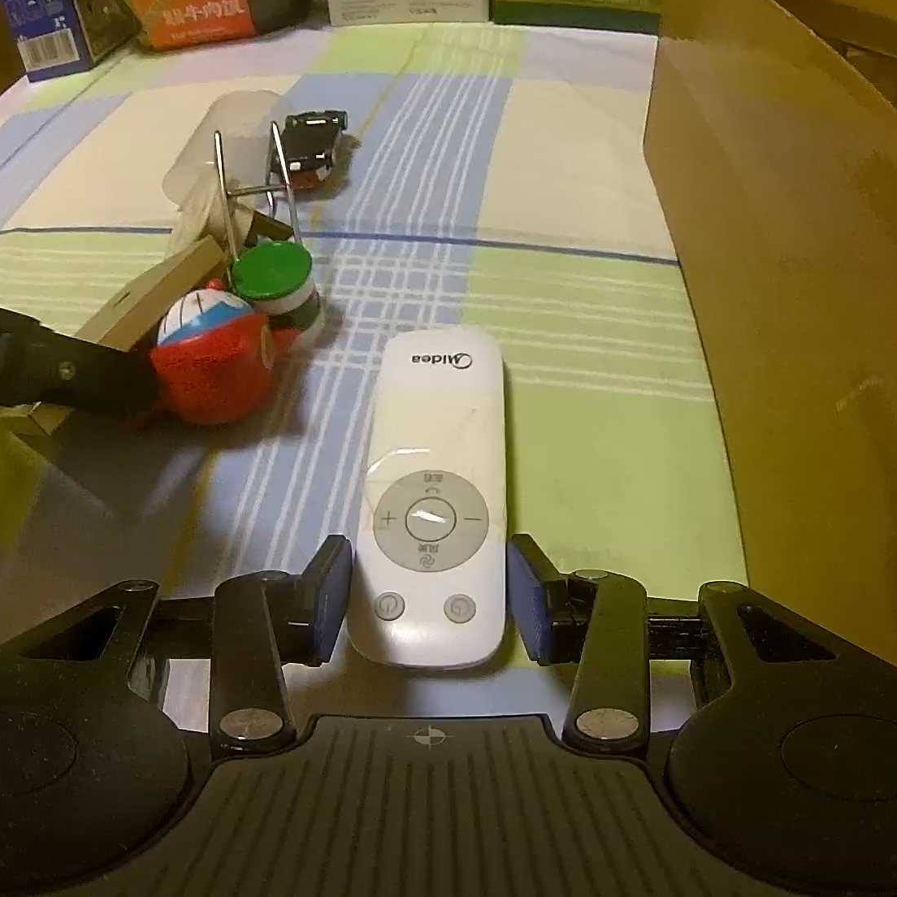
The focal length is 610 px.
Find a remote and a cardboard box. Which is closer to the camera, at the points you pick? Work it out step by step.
Remote: pixel (427, 601), depth ≈ 13.5 cm
Cardboard box: pixel (865, 172), depth ≈ 9.3 cm
Depths: 9.3 < 13.5
Closer: cardboard box
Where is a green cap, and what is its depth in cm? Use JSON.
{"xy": [274, 267], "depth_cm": 21.1}
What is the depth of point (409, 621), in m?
0.134
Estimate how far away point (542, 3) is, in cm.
39.9
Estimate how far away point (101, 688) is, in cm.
5.8
